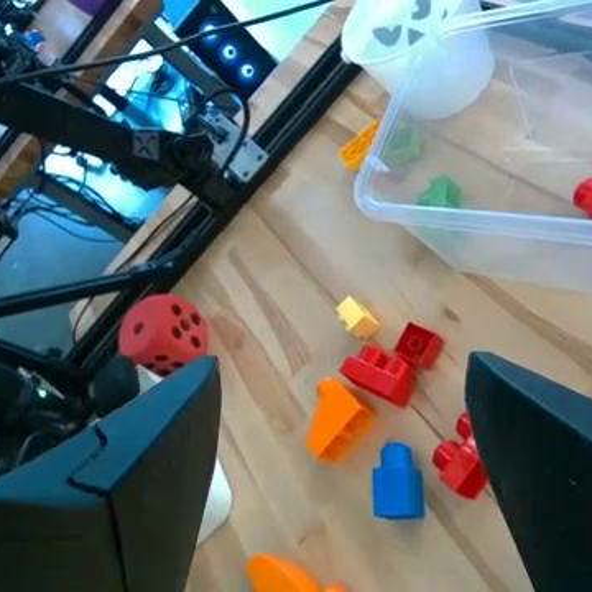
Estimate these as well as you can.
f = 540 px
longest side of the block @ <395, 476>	5.9cm
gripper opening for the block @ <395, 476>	4.0cm
